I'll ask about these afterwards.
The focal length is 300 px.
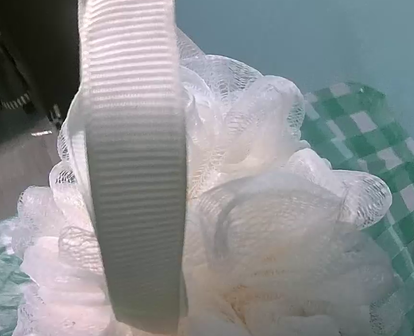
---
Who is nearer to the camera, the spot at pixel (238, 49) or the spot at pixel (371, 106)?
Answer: The spot at pixel (371, 106).
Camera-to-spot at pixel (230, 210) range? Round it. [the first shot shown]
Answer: 8 centimeters.
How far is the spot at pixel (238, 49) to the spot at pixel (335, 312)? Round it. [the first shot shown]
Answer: 70 centimeters.
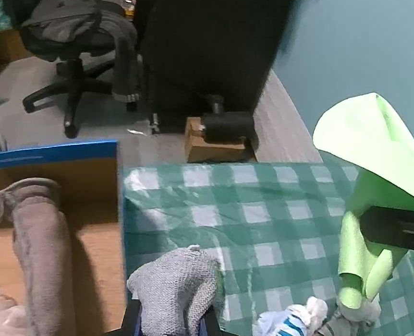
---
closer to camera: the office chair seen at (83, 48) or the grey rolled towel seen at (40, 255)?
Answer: The grey rolled towel.
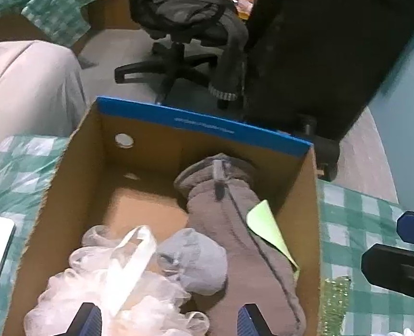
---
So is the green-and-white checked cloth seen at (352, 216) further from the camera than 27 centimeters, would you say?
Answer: Yep.
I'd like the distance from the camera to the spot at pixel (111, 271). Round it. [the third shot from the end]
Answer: 6 centimeters.
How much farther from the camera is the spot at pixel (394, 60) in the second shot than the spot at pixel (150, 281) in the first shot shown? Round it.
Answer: 48 centimeters.
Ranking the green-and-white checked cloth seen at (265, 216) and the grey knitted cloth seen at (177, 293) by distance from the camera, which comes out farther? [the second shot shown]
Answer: The green-and-white checked cloth.
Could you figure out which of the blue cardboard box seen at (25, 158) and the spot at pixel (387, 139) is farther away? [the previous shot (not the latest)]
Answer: The blue cardboard box seen at (25, 158).
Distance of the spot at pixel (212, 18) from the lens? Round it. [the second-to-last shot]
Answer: 88 centimeters.
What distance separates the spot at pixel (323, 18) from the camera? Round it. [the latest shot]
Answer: 80 centimeters.
